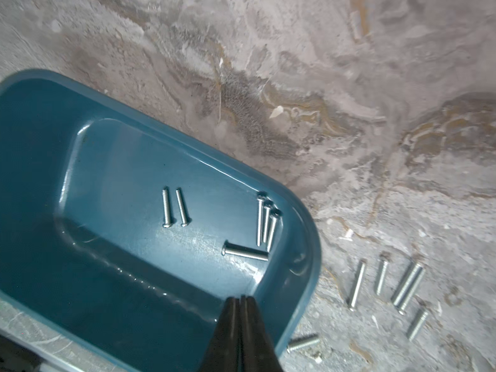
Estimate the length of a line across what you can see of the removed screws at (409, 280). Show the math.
True span: about 4.4 cm
Endpoints: (396, 308), (419, 262)
Apparent span = sqrt((419 - 396)^2 + (308 - 262)^2) = 51 px
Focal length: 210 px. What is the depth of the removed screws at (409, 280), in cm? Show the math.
Depth = focal length * true span / apparent span = 210 * 4.4 / 51 = 18.1 cm
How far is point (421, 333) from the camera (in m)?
0.194
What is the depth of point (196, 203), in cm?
20.2
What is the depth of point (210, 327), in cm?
20.7
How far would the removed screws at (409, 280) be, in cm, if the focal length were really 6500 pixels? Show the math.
Depth = focal length * true span / apparent span = 6500 * 4.4 / 51 = 560.8 cm
